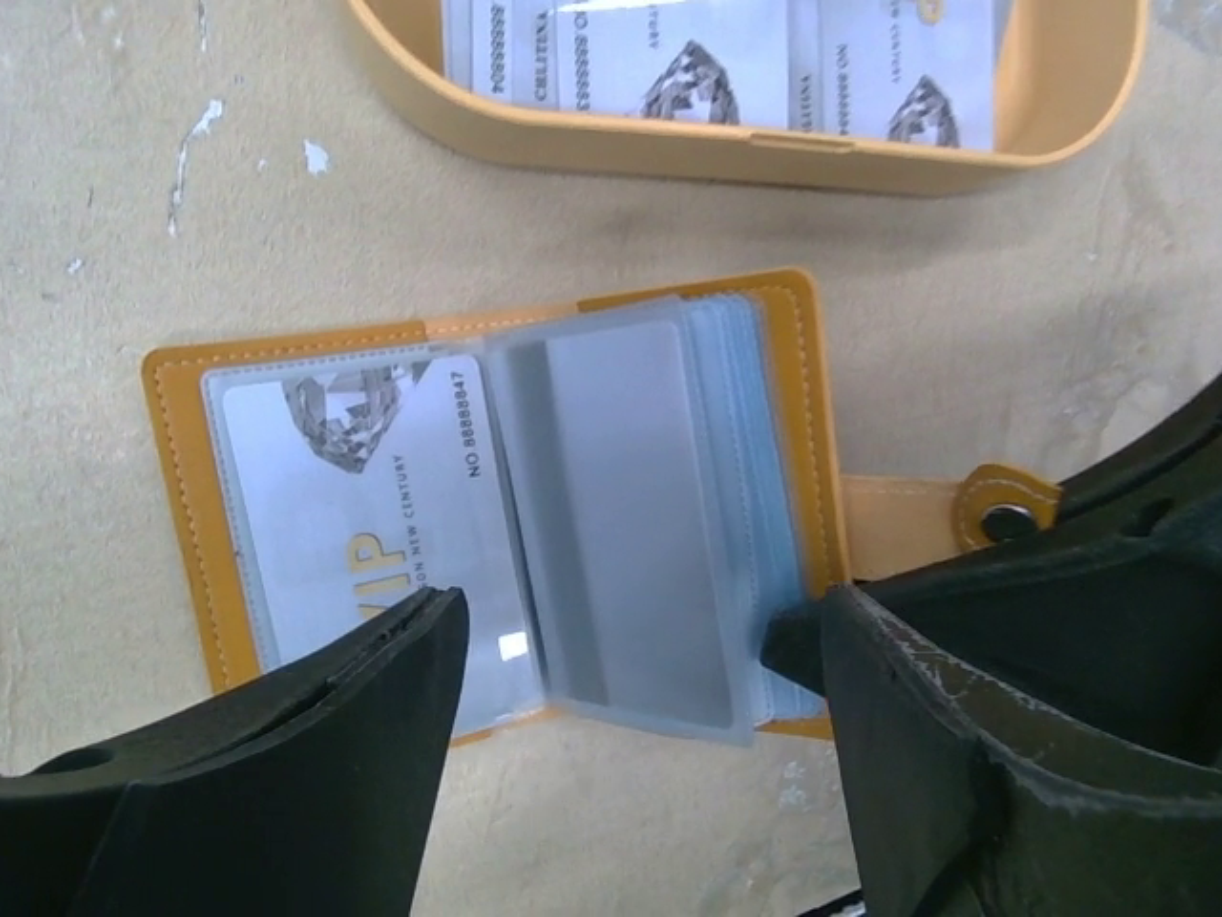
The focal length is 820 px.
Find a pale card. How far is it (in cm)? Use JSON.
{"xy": [359, 463], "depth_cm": 18.1}
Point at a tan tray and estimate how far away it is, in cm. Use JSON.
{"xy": [1074, 39], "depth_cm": 21.7}
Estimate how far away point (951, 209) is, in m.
0.24
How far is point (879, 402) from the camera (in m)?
0.24
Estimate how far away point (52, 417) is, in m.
0.17
